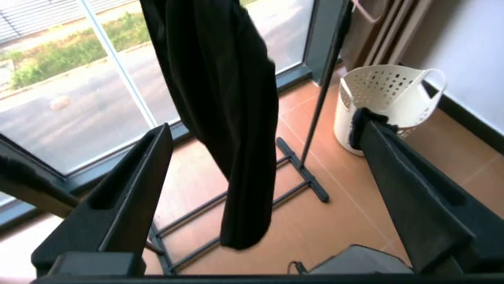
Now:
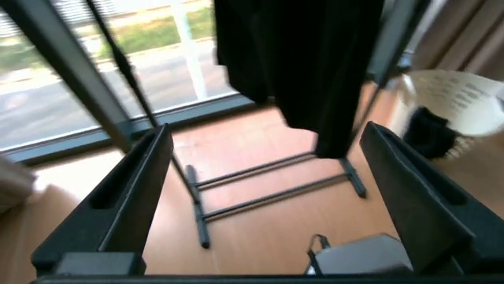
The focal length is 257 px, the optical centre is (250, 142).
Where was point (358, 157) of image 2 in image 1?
[314, 162]
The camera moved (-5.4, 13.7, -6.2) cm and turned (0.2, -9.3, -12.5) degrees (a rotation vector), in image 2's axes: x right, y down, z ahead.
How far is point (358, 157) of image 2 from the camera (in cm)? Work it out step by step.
Same point in image 1: (314, 162)
Lens distortion: small
With the camera's turn undone = (314, 162) rotated by (-0.2, 9.3, 12.5) degrees = (354, 183)
Disparity in y = 183 - 157 = 26 px
Pixels from centre = 183 - 142 = 41 px
Depth = (focal length * move down - pixels from centre * move ahead) / disparity = (257 * 13.7 - 41 * (-6.2)) / 26 = (3520.9 - (-254.2)) / 26 = 3775.1 / 26 = 145.2 cm
